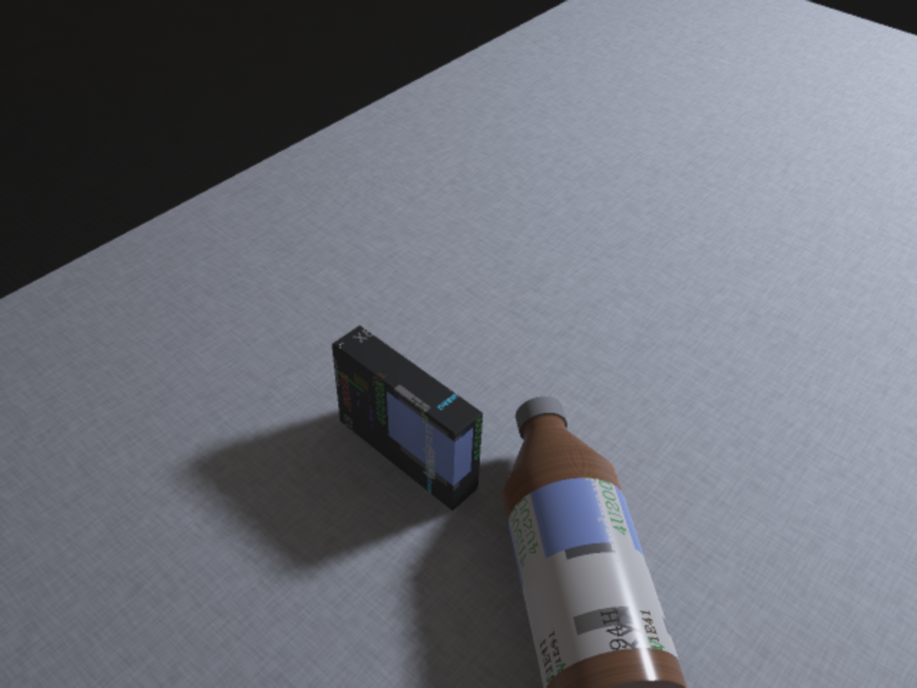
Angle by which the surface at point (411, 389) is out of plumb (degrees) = 90 degrees
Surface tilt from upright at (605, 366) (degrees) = 90 degrees
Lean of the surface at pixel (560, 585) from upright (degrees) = 53 degrees
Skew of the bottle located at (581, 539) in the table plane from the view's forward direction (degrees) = 10 degrees
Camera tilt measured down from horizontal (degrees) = 45 degrees
